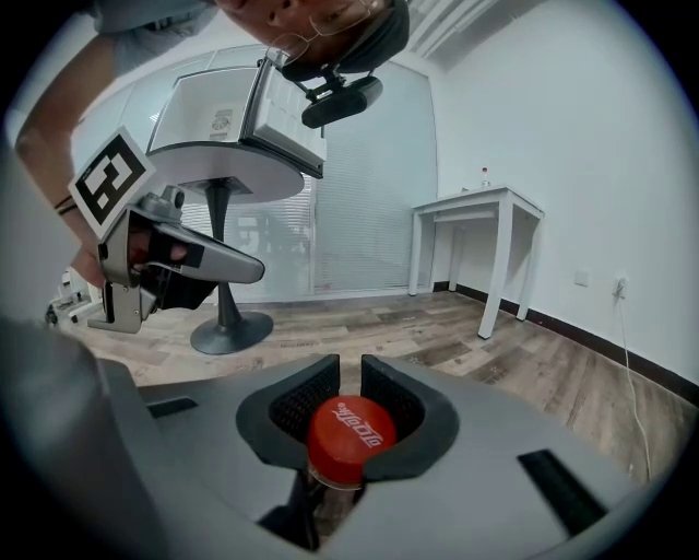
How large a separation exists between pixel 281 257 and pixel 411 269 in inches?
40.48

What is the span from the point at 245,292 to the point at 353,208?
100.4 cm

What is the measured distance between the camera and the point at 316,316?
938 mm

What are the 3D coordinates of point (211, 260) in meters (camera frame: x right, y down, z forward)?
(-0.118, -0.011, 0.113)

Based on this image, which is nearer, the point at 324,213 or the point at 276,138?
the point at 276,138

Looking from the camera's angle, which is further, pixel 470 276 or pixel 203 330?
pixel 470 276

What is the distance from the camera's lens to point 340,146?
1033 mm

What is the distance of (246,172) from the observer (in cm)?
47.6

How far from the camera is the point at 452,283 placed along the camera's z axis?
4.789 ft

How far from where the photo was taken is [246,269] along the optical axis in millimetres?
143

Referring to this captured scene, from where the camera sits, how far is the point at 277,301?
1.134m

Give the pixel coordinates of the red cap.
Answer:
[352, 438]

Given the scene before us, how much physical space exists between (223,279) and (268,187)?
2.420 ft

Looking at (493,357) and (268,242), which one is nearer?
(493,357)

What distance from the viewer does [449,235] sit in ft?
4.600

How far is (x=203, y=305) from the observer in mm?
959

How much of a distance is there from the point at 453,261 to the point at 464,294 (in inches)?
12.91

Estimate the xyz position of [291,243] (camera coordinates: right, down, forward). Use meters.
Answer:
(-0.425, -0.212, 1.097)
